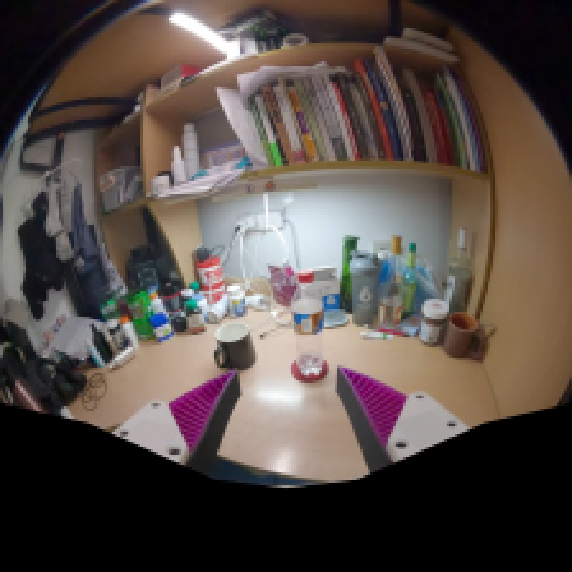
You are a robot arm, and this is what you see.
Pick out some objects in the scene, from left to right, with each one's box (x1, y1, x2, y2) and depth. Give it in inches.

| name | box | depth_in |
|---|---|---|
| white plastic bottle | [184, 123, 199, 179] | 23.5 |
| black mug | [214, 322, 255, 370] | 20.7 |
| book | [258, 84, 294, 163] | 17.8 |
| book | [273, 82, 306, 163] | 17.8 |
| book | [286, 79, 319, 163] | 18.2 |
| clear plastic bottle | [291, 271, 324, 378] | 15.9 |
| book | [291, 77, 327, 161] | 15.7 |
| book | [301, 77, 337, 161] | 15.9 |
| book | [309, 74, 347, 161] | 17.2 |
| green glass bottle | [340, 235, 360, 312] | 26.7 |
| green glass bottle | [401, 243, 416, 317] | 23.9 |
| brown mug | [444, 312, 488, 360] | 16.9 |
| clear glass bottle | [444, 227, 472, 312] | 20.1 |

